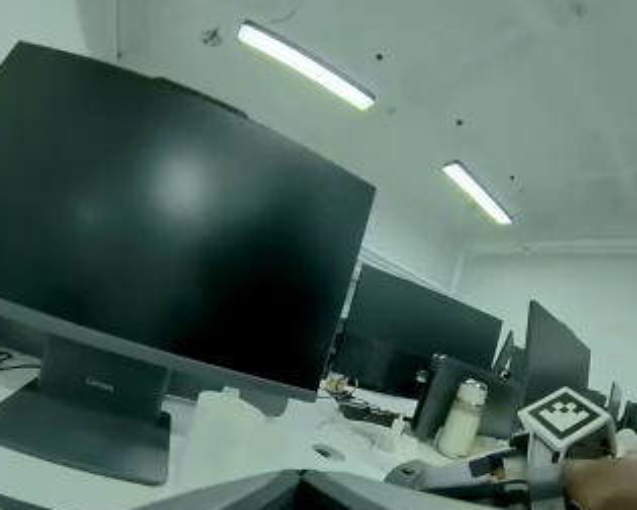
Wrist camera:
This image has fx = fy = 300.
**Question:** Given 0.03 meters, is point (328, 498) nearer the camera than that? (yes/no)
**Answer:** No.

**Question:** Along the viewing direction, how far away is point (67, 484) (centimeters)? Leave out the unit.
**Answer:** 16.8

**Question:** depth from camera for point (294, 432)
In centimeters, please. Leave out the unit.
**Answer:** 52.3

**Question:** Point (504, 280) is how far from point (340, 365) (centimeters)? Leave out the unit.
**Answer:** 417.4

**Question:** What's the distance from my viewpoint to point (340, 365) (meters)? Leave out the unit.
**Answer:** 0.909

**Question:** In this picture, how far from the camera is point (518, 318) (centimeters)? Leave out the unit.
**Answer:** 370.0

